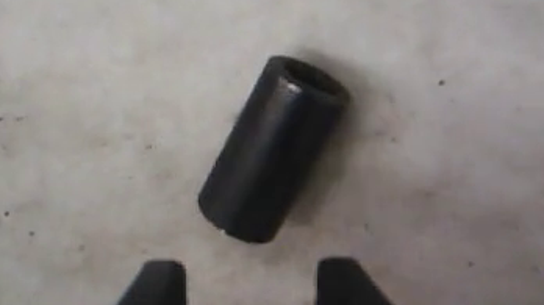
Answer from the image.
From one end to the other, the sleeves is roughly 37mm.
The span of the sleeves from edge to edge is 17mm.
